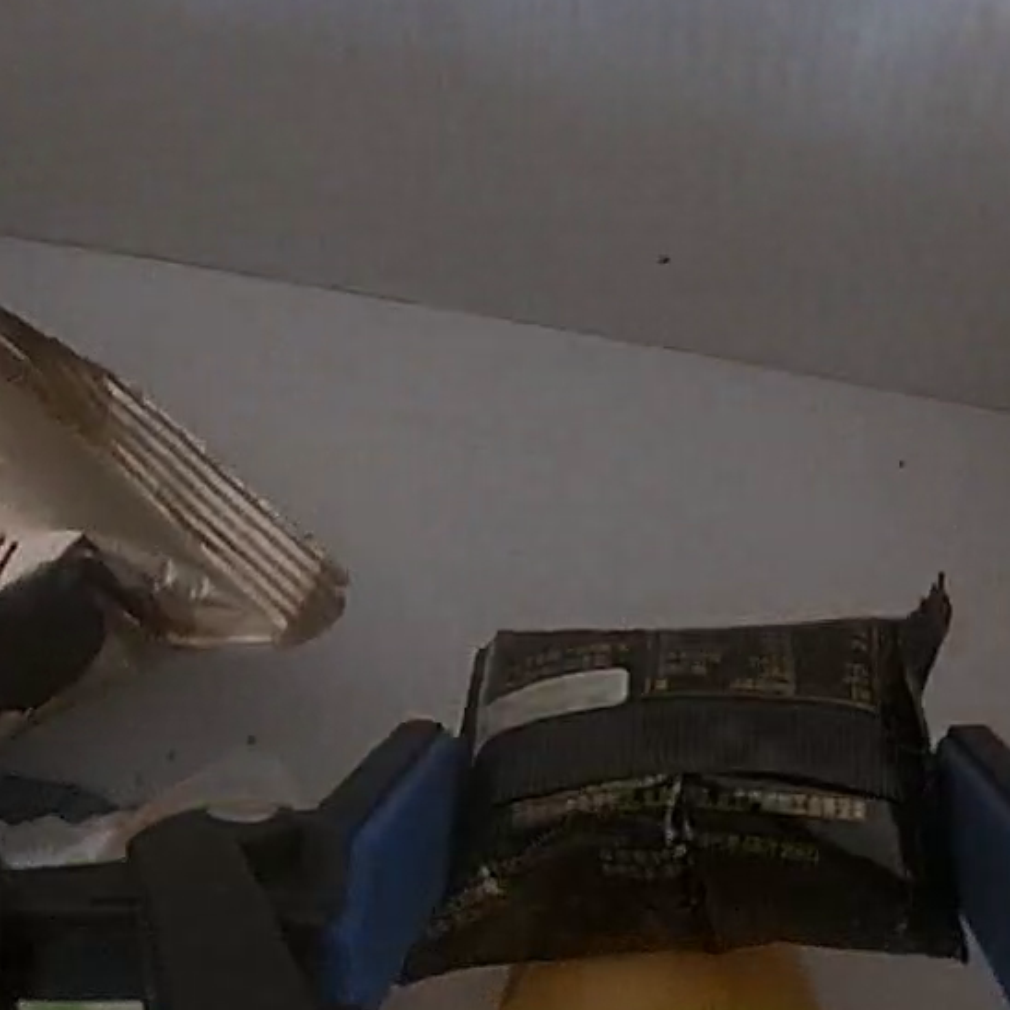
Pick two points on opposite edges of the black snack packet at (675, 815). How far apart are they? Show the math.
Physical size ≈ 3.5 cm
Edges: (669, 628), (681, 954)
Size in the image = √((681 − 669)² + (954 − 628)²) = 326 px
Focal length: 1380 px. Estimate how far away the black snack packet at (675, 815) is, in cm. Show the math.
Depth = focal length × physical size / size in the image = 1380 × 3.5 / 326 = 14.8 cm
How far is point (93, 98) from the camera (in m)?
0.210
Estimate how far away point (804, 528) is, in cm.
23.6
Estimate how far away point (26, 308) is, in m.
0.245
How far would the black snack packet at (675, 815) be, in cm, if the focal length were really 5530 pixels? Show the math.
Depth = focal length × physical size / size in the image = 5530 × 3.5 / 326 = 59.4 cm
